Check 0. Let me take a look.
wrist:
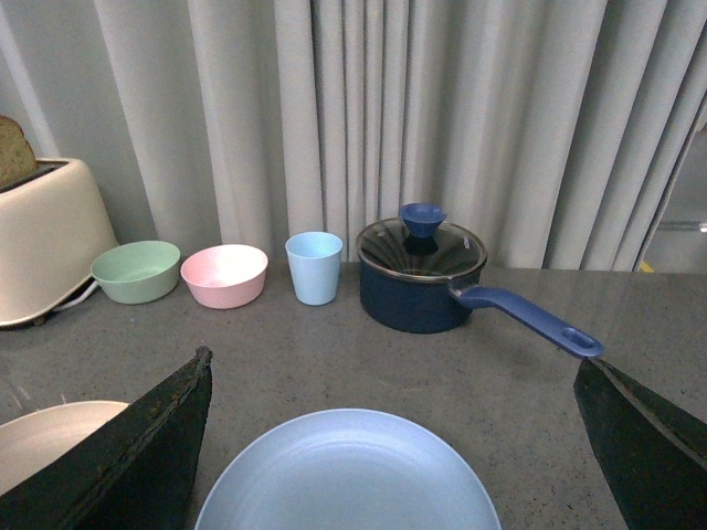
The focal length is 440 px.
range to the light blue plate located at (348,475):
14.8 in
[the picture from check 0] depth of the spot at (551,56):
21.6 in
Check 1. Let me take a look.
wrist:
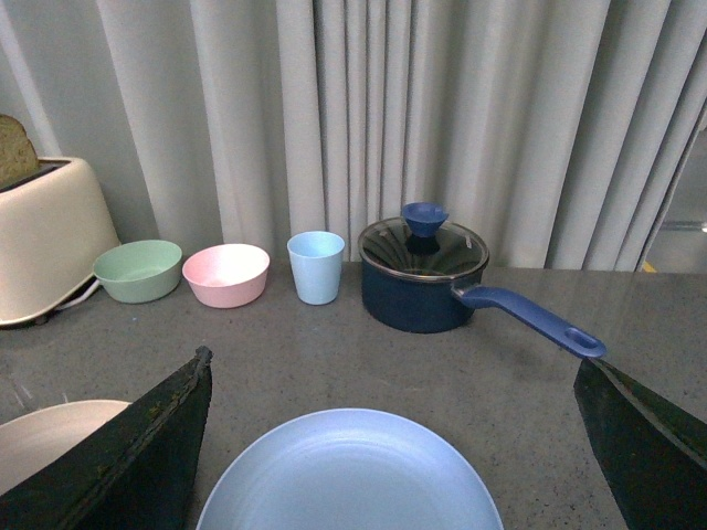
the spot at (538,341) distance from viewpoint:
21.3 in
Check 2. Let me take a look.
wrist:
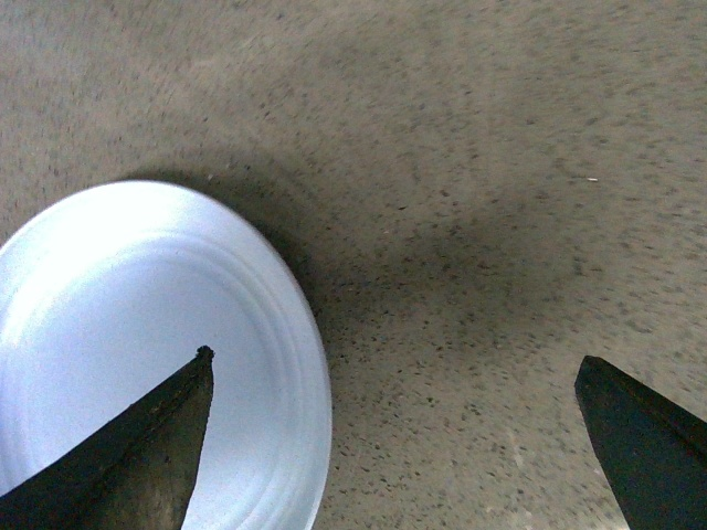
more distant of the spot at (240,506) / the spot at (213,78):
the spot at (213,78)
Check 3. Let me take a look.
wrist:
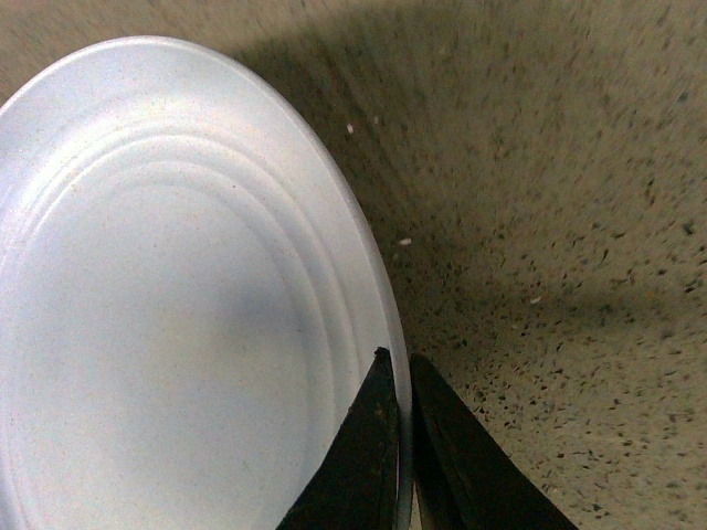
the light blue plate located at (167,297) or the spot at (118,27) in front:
the light blue plate located at (167,297)
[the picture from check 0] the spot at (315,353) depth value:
20.5 in
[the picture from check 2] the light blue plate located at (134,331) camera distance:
8.9 in
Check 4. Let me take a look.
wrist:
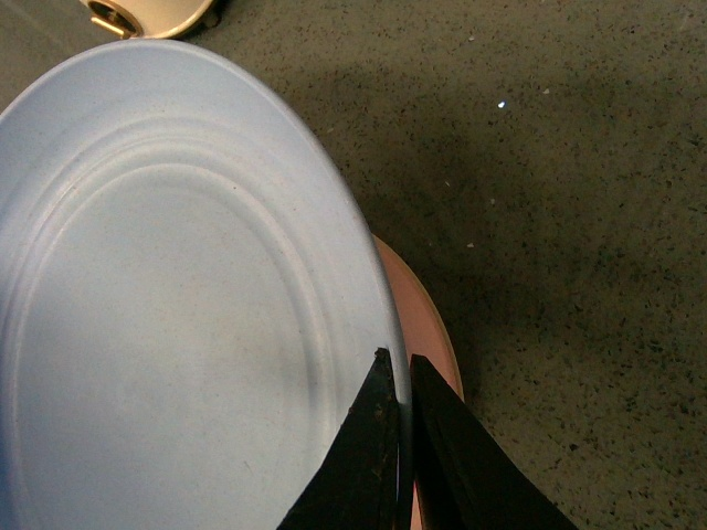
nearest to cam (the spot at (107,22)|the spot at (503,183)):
the spot at (503,183)
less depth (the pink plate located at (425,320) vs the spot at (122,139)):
the spot at (122,139)
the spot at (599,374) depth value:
7.2 in
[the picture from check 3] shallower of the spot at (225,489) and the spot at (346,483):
the spot at (346,483)
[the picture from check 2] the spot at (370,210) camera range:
8.4 in
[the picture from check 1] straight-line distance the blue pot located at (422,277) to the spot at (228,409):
9.9 in
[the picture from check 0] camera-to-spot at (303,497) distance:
14.0 in
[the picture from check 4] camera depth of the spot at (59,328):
6.8 in
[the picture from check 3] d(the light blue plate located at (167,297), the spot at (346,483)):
4.1 in
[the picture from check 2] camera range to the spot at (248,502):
7.9 in
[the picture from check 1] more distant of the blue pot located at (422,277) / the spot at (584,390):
the blue pot located at (422,277)
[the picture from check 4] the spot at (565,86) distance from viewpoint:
8.7 in
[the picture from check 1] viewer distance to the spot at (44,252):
21.7 in
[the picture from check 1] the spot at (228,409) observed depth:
17.5 in
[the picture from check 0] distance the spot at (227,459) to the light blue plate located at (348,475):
4.5 in
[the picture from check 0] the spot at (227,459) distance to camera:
15.7 in
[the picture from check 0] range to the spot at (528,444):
16.2 in
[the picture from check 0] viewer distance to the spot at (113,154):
26.0 in
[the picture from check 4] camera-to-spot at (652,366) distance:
6.9 in
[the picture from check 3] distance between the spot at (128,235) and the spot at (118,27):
5.4 in
